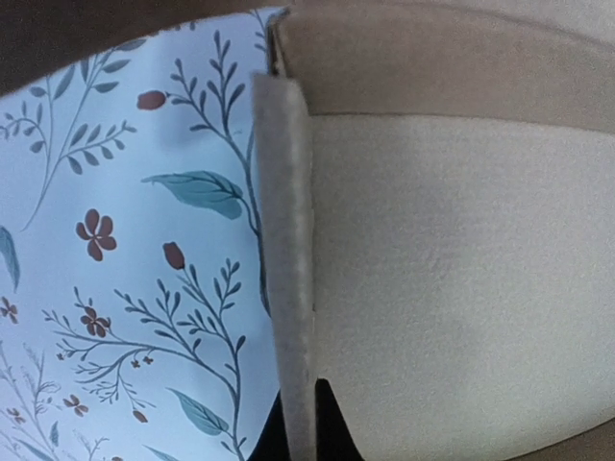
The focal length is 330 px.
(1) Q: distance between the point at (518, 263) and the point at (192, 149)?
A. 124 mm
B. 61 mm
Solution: A.
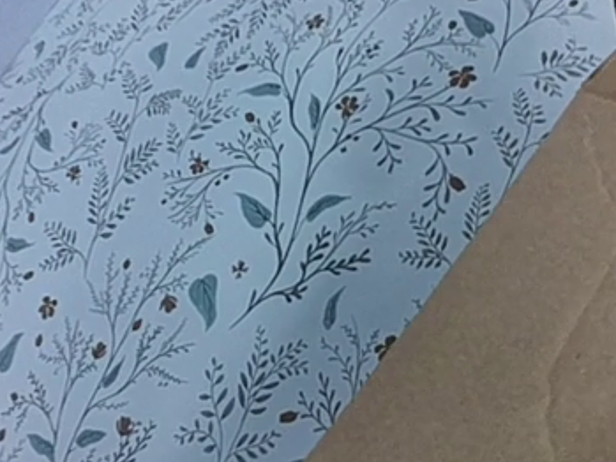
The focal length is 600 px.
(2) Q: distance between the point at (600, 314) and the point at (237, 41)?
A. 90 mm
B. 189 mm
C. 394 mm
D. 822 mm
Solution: C.
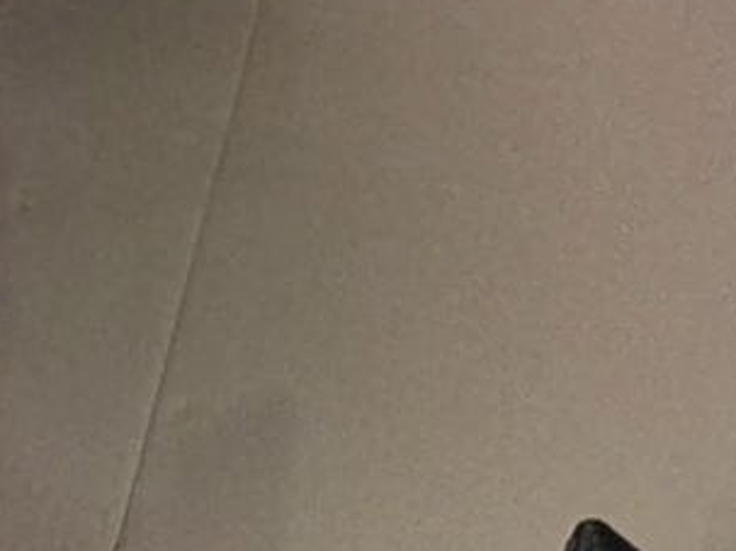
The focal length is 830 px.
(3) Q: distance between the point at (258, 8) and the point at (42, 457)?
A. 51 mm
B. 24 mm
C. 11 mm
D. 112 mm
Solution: D.
